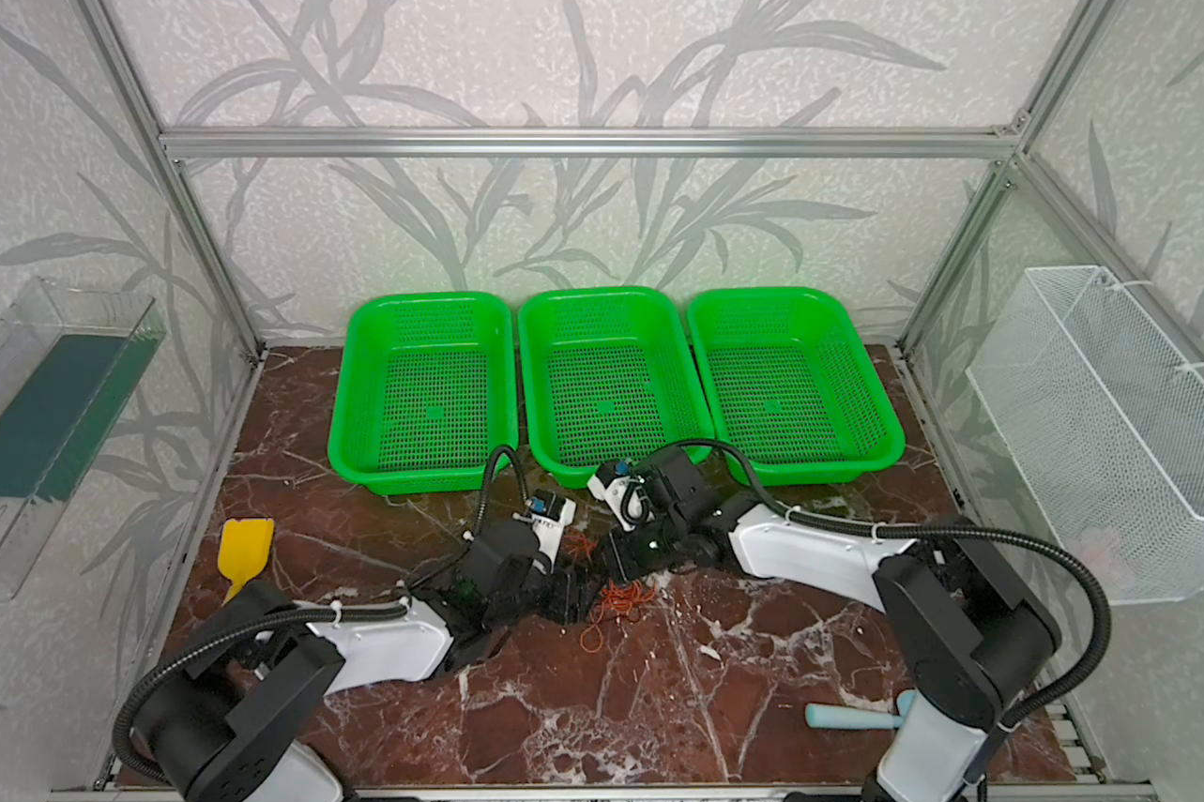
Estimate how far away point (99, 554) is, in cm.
87.6
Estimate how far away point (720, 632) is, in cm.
90.6
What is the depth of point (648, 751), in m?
0.811
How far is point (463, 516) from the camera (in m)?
1.022
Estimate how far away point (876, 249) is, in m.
1.144
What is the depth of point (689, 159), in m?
1.016
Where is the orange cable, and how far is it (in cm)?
(647, 614), 92.0 cm
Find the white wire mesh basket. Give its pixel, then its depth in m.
(1165, 509), 0.621 m
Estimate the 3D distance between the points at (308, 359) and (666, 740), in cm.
84.6
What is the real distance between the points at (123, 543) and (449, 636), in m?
0.556
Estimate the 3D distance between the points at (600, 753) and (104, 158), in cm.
95.9
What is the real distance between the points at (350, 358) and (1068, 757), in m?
1.083
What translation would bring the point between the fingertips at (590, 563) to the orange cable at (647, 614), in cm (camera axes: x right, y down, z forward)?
7.7, 7.0, 0.6
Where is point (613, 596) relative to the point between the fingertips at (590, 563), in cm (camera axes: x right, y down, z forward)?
2.9, 4.0, -1.2
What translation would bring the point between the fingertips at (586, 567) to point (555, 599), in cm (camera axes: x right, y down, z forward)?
-4.2, 1.4, -9.5
